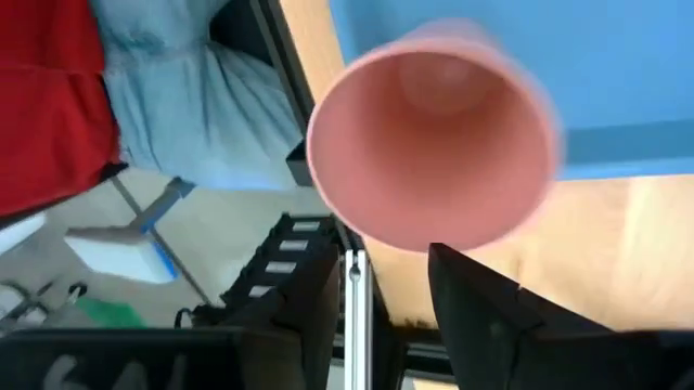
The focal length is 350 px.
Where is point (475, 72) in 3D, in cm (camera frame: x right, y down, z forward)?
(7.1, -6.9, 19.4)

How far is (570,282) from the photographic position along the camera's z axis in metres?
0.276

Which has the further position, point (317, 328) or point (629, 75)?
point (629, 75)

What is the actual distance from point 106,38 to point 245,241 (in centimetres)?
107.6

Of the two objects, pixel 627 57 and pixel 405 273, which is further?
pixel 405 273

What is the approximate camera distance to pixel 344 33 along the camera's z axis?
7.59 inches

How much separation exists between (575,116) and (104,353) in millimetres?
230

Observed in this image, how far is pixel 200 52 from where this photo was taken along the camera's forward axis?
0.450 meters

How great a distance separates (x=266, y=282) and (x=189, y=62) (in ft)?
0.980

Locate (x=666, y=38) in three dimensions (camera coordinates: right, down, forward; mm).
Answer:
(149, -74, 163)

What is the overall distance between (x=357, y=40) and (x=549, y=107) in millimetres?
116

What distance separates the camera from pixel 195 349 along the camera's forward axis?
3.5 centimetres

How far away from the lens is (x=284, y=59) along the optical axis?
9.06 inches

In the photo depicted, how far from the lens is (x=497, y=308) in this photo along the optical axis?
0.066 metres

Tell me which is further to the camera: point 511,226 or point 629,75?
point 629,75

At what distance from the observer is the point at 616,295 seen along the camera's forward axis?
27.0 centimetres

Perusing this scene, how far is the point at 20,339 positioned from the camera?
0.035 meters
